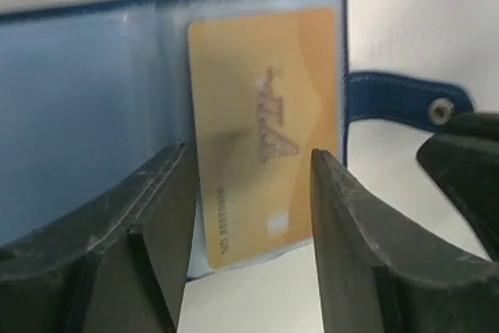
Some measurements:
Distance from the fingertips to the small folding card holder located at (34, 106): 6.1 cm.
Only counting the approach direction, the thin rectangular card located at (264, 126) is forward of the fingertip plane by 2.5 cm.
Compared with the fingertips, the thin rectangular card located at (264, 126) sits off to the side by 0.3 cm to the right.
